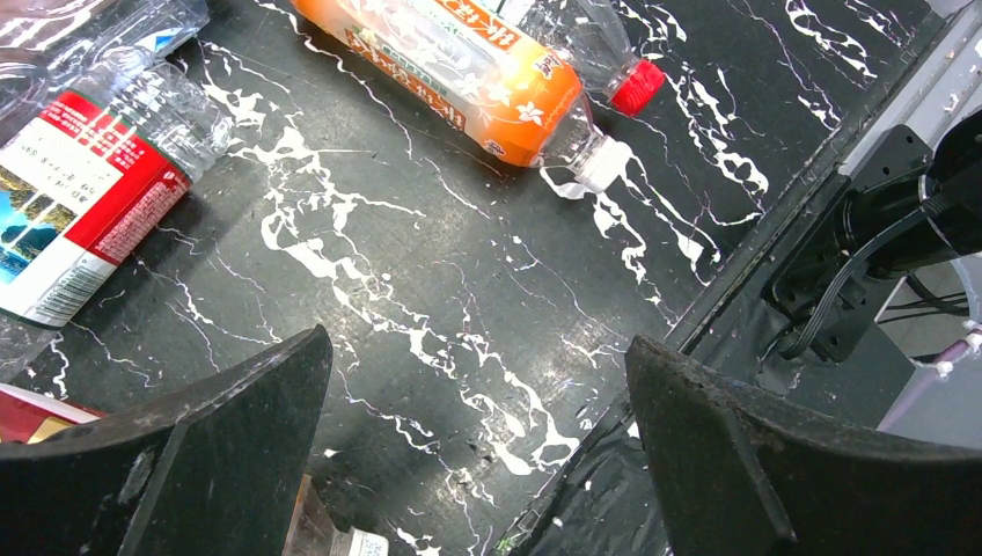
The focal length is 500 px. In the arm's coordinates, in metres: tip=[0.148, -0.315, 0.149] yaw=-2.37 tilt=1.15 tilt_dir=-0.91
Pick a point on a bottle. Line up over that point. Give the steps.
Bottle: at (489, 78)
Going straight down, the gripper lands at: (425, 379)
Offset right in the image ≈ 0.021 m
Offset up in the image ≈ 0.150 m
Image right, in the arm's axes = (cos(yaw), sin(yaw)) = (cos(-2.37), sin(-2.37)) = (-0.717, -0.697)
Image up, in the arm's axes = (-sin(yaw), cos(yaw)) = (0.697, -0.717)
Move = offset right × image right + offset up × image up = 0.021 × (-0.717, -0.697) + 0.150 × (0.697, -0.717) = (0.089, -0.122) m
New position = tip + move = (0.148, -0.315) + (0.089, -0.122) = (0.237, -0.437) m
Distance to move = √(0.089² + (-0.122)²) = 0.151 m
Lined up to begin with (within 0.02 m)? 0.151 ≥ 0.02, so no
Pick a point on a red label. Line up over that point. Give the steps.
Red label: at (124, 214)
Going straight down, the gripper lands at: (425, 379)
Offset right in the image ≈ -0.141 m
Offset up in the image ≈ 0.066 m
Image right, in the arm's axes = (cos(yaw), sin(yaw)) = (cos(-2.37), sin(-2.37)) = (-0.717, -0.697)
Image up, in the arm's axes = (-sin(yaw), cos(yaw)) = (0.697, -0.717)
Move = offset right × image right + offset up × image up = -0.141 × (-0.717, -0.697) + 0.066 × (0.697, -0.717) = (0.147, 0.051) m
New position = tip + move = (0.148, -0.315) + (0.147, 0.051) = (0.295, -0.264) m
Distance to move = √(0.147² + 0.051²) = 0.156 m
Lined up to begin with (within 0.02 m)? 0.156 ≥ 0.02, so no
